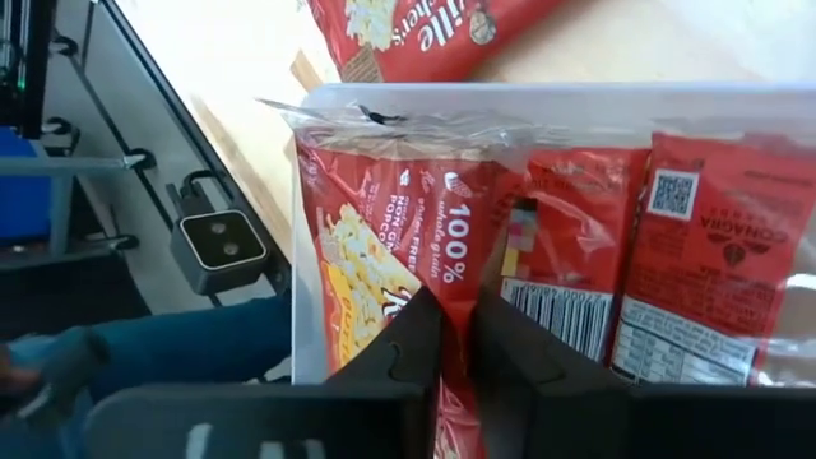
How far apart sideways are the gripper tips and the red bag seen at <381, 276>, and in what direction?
Should be 1.8 cm left.
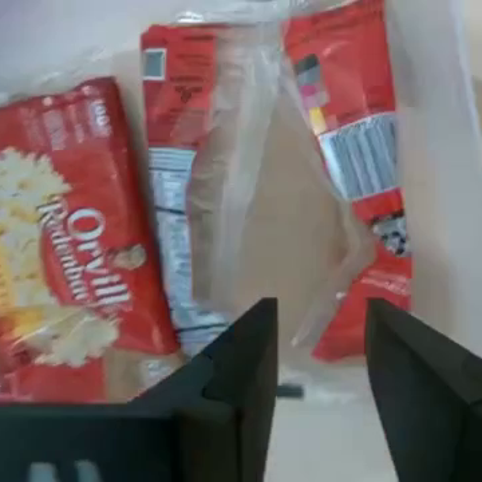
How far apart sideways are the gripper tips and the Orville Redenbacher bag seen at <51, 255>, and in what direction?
Should be 11.9 cm left.
